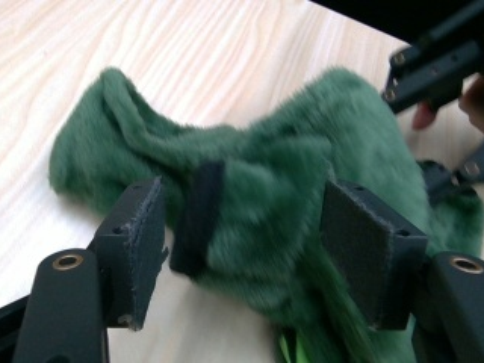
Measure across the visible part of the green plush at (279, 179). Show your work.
Real span ≈ 11.7 cm
Edge pixels: (207, 288), (350, 73)
Span in pixels = √((350 − 207)² + (288 − 73)²) = 258 px
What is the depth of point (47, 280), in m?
0.060
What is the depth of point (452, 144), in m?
0.270
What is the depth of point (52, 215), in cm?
17.9
